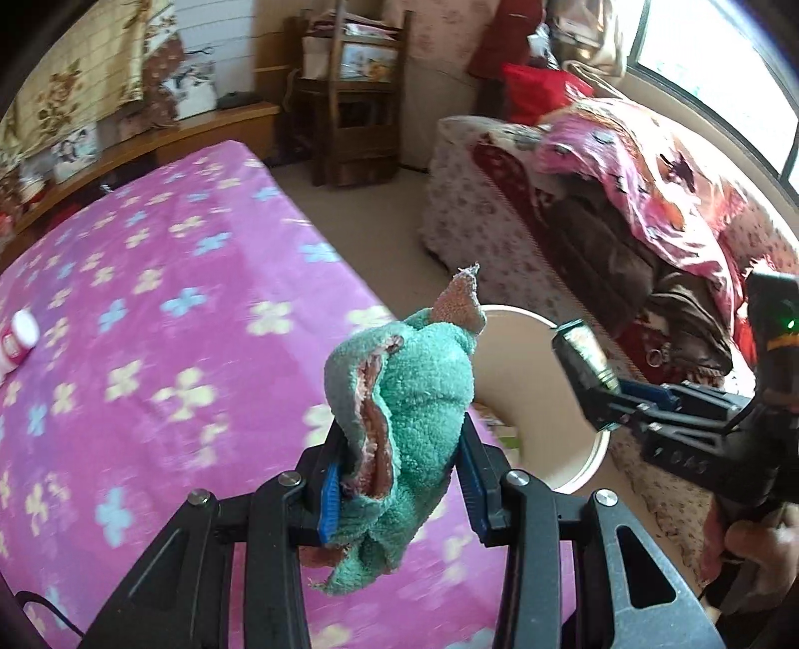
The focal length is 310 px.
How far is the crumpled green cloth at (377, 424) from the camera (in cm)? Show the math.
Physical size ≈ 4.1 cm
Endpoints: (333, 417), (459, 438)
Size in pixels = √((459 - 333)² + (438 - 417)²) = 128 px
Depth = focal length × physical size / size in pixels = 310 × 4.1 / 128 = 9.9 cm
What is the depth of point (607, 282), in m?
0.478
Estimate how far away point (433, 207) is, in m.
0.894
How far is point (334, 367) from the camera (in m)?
0.094
